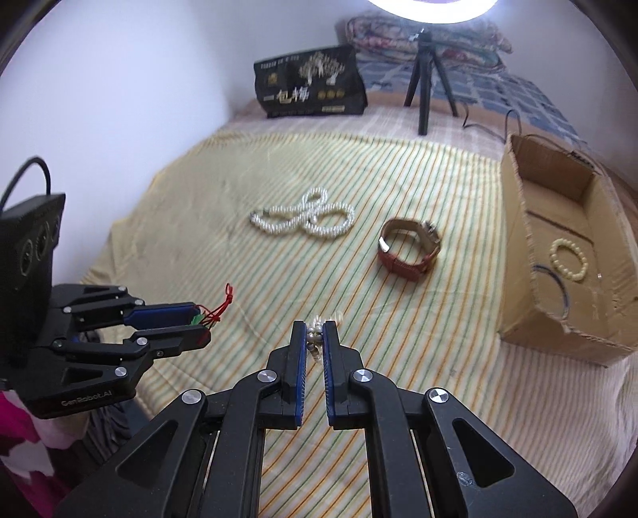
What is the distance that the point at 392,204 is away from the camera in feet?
0.846

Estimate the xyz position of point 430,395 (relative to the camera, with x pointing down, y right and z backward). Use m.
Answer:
(0.040, 0.036, -0.062)

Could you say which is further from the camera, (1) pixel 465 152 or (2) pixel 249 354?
(1) pixel 465 152

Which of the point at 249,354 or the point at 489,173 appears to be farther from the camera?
the point at 489,173

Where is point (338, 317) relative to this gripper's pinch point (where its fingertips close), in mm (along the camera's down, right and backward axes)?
(8, 19, -74)

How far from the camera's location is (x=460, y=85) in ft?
1.774

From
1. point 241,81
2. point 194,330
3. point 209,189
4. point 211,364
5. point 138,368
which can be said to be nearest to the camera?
point 138,368

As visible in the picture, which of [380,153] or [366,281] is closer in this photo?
[366,281]

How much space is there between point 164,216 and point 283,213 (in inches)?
9.03

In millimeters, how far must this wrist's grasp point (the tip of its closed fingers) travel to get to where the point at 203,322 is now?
81

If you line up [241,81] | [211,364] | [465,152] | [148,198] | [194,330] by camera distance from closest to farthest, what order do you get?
1. [194,330]
2. [211,364]
3. [465,152]
4. [148,198]
5. [241,81]

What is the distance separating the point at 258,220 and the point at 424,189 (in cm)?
20.4

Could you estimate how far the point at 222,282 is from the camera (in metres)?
0.252

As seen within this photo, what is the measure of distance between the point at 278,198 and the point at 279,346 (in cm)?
18.9

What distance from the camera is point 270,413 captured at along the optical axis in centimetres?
6.7

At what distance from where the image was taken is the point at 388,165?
298mm

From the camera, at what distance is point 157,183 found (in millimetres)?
426

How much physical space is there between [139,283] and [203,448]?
31.9 centimetres

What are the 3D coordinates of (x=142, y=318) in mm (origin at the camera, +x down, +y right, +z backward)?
(38, -121, -139)

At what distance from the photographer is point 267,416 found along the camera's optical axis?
0.220 feet

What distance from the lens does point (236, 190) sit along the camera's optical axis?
338 millimetres

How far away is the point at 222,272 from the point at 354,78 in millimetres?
417

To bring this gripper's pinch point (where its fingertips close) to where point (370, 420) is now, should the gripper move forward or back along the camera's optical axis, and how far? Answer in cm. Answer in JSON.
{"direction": "back", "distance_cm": 7.0}

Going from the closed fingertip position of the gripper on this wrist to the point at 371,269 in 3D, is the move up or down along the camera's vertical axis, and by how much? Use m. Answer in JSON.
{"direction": "up", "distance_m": 0.032}

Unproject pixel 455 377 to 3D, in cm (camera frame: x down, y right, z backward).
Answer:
(8.7, 10.8, -15.1)

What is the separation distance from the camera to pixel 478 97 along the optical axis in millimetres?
469

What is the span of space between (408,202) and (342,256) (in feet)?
0.341
